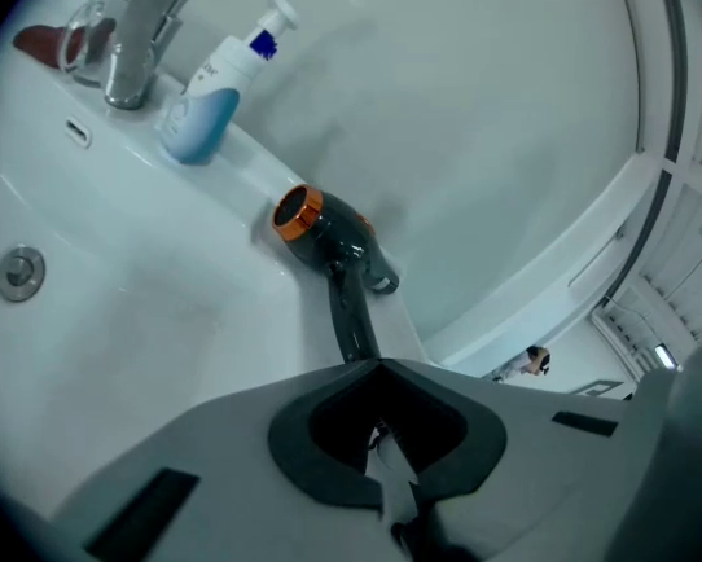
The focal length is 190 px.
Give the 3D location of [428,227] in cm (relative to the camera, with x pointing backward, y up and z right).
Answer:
(-54.3, 16.2, 23.0)

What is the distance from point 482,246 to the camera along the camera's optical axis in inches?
25.53

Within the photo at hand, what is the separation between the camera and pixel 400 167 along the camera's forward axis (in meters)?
0.407

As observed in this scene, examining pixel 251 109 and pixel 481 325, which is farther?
pixel 481 325

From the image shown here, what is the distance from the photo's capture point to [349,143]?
35.5 centimetres

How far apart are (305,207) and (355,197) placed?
0.315m

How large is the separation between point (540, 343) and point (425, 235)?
2.650 meters

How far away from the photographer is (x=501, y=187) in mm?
470

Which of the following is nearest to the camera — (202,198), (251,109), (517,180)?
(202,198)

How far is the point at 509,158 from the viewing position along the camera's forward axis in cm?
40.3

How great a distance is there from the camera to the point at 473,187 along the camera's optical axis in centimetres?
46.4

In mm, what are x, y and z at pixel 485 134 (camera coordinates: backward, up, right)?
(-354, 384, 340)

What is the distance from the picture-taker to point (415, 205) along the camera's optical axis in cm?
48.4

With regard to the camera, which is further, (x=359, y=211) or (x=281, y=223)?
(x=359, y=211)

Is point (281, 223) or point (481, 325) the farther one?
point (481, 325)

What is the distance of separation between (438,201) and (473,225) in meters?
0.193

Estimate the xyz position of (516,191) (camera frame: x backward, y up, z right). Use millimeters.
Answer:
(-485, 305, 560)

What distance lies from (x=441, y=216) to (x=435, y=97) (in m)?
0.323

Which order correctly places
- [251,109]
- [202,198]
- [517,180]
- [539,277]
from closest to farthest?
[202,198] → [251,109] → [517,180] → [539,277]

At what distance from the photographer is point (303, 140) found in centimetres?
33.9

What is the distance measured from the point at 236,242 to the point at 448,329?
45.52 inches

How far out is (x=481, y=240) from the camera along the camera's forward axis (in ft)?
2.041

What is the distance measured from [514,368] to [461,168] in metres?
2.047
